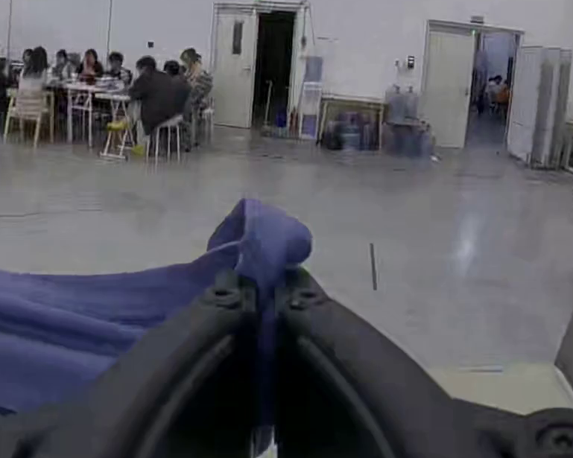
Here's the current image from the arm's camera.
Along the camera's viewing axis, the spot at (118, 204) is 3.47m out.
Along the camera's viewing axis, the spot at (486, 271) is 2.90m out.
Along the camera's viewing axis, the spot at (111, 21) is 6.47m out.
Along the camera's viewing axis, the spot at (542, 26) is 5.86m out.
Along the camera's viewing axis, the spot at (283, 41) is 6.53m out.
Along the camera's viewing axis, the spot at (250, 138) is 6.46m out.
